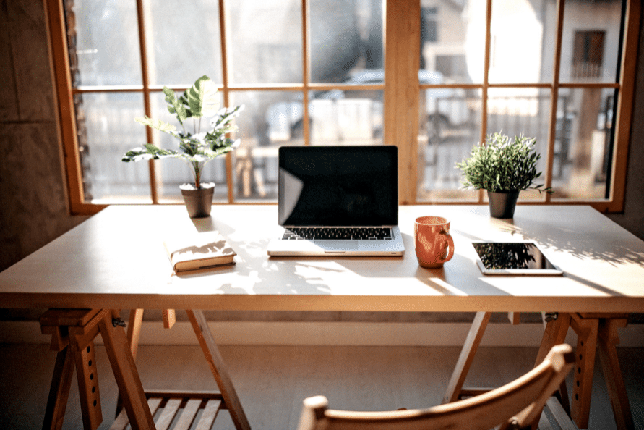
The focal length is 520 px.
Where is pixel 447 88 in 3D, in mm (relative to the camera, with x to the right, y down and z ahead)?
(579, -584, 2386)

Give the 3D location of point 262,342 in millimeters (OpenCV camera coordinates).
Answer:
(-310, 664, 2698)

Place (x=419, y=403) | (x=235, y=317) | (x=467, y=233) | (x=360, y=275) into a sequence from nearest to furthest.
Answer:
(x=360, y=275)
(x=467, y=233)
(x=419, y=403)
(x=235, y=317)

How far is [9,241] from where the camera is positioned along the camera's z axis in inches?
103

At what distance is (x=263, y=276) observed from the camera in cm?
143

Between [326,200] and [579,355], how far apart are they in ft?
3.12

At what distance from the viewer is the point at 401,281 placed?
1373mm

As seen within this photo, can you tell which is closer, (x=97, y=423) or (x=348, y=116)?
(x=97, y=423)

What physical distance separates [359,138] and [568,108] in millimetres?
978

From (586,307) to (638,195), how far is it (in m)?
1.47

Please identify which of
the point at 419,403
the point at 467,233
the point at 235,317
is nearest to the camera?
the point at 467,233

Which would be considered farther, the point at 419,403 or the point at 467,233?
the point at 419,403

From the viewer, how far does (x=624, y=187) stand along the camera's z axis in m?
2.42

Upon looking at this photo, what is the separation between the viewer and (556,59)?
2.32 metres

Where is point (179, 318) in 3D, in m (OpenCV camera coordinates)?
(-0.75, 0.54, 2.70)

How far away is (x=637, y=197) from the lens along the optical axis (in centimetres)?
243

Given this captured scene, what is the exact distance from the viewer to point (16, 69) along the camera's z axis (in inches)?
94.1

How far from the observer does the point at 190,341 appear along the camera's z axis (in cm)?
272

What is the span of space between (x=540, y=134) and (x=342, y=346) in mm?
1427

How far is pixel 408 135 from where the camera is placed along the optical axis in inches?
96.0

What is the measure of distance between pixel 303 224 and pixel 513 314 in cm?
78

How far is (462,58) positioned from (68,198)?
6.59 feet
